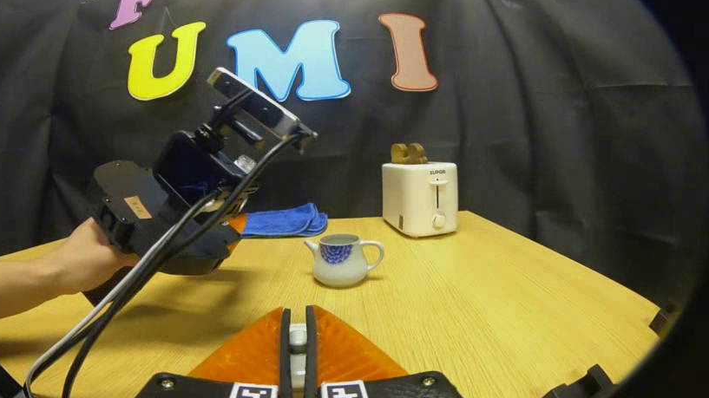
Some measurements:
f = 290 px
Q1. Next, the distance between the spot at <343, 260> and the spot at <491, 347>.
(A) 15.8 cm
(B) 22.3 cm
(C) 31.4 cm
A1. B

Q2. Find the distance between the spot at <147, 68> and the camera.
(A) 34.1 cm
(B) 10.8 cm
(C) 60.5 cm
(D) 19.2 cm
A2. C

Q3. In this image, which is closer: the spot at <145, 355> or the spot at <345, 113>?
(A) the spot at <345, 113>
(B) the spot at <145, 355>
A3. B

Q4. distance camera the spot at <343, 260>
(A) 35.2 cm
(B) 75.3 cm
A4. A

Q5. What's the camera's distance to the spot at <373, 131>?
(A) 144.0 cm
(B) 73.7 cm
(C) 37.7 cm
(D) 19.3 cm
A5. B

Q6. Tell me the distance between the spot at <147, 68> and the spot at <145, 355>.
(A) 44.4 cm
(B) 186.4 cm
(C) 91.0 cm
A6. C

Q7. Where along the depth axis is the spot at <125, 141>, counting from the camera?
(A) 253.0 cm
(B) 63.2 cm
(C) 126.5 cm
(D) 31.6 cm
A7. B

